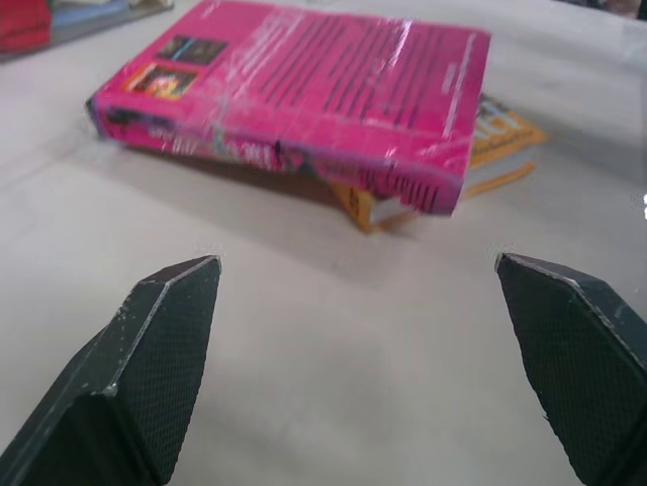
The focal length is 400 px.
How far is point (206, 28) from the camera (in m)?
0.29
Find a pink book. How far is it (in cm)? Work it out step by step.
Pixel: (302, 85)
Opposite edges: (126, 63), (473, 125)
Size in the image = sqrt((473 - 126)^2 + (125 - 63)^2) = 352 px
True size ≈ 22.3 cm
Depth = focal length * true size / size in the image = 400 * 22.3 / 352 = 25.3 cm
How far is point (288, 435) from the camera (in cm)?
14.3
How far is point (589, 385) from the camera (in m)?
0.07
